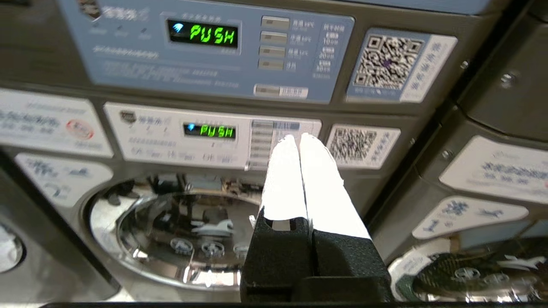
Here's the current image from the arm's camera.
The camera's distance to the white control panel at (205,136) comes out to 378 mm.
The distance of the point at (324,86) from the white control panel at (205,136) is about 170 mm.
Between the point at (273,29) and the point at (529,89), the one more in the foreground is the point at (273,29).
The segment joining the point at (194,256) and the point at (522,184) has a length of 678 mm.
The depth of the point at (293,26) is 271 mm.
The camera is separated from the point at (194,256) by 695 mm.
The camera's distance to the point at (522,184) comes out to 425 mm.
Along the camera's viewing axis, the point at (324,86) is 324 mm out.
